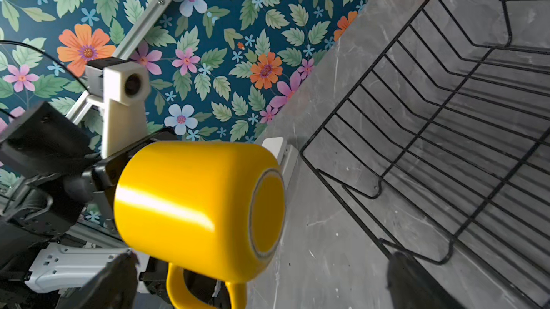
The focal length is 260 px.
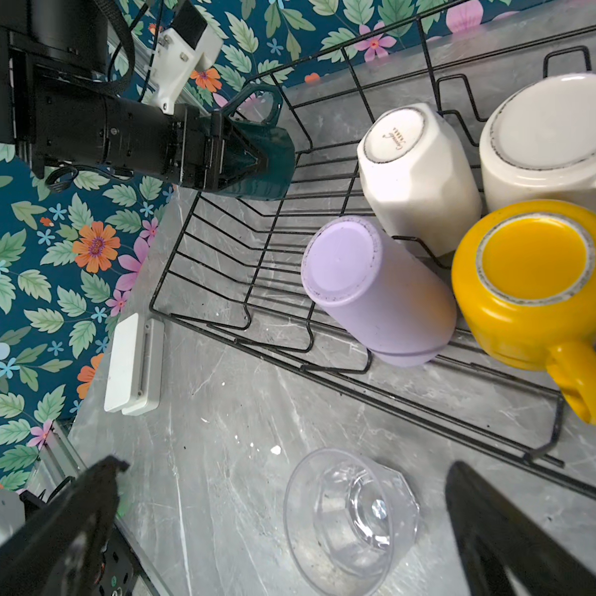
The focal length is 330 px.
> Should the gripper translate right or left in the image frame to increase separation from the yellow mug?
left
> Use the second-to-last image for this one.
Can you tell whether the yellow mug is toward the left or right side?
left
